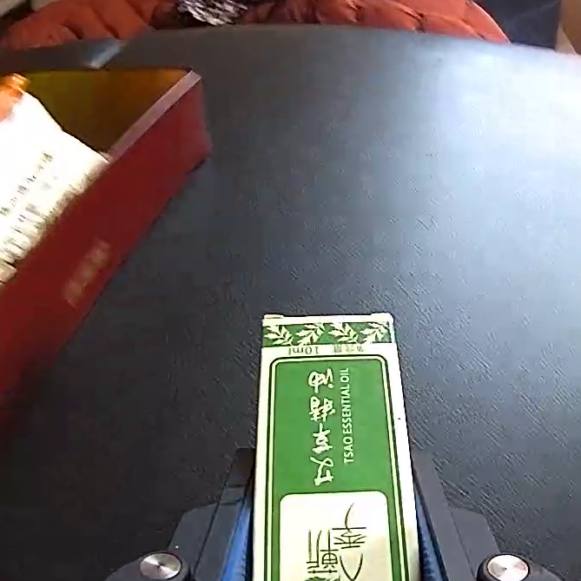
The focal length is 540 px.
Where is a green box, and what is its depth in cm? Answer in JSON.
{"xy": [333, 576], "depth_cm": 8.5}
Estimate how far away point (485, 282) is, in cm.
24.2
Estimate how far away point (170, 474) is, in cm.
18.7
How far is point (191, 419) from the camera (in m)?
0.201
